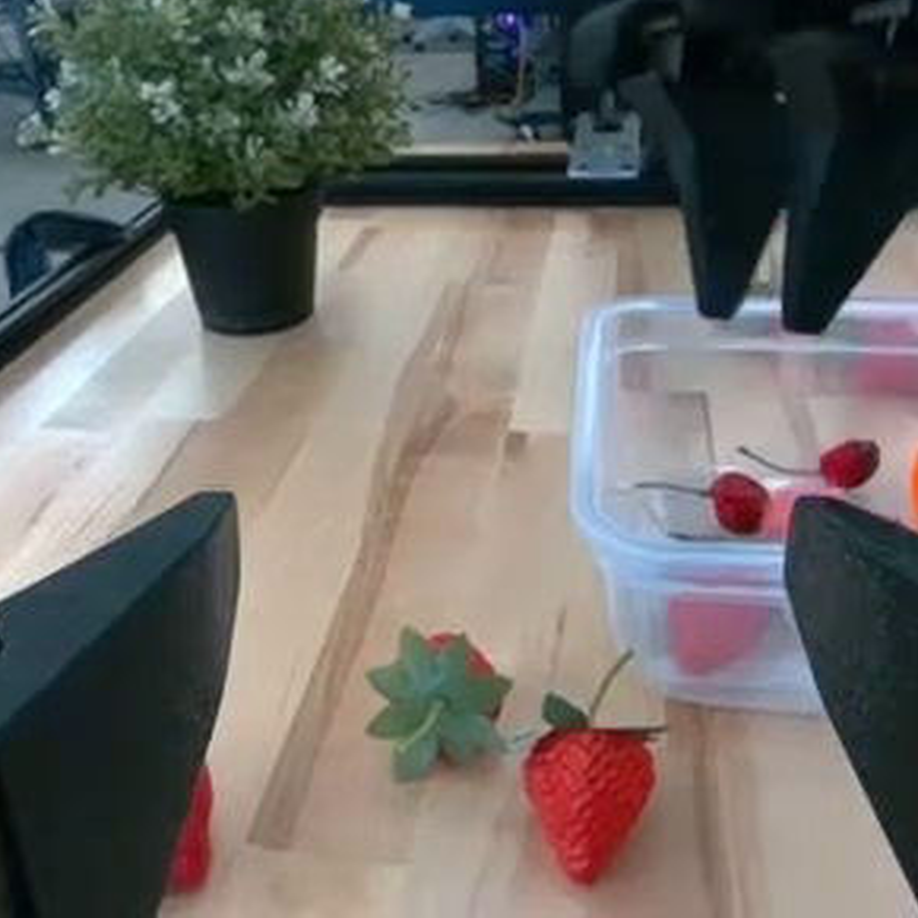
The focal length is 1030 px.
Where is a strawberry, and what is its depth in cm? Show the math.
Pixel: (447, 691)
Opposite edges: (438, 634), (438, 761)
Apparent span = 761 - 634 = 127 px
Physical span ~ 3.6 cm
Distance = focal length * physical span / apparent span = 1030 * 3.6 / 127 = 29.2 cm
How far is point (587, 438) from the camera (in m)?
0.305
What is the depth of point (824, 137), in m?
0.253
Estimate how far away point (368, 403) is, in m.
0.473
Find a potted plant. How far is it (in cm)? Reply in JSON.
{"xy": [229, 90], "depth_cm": 46.5}
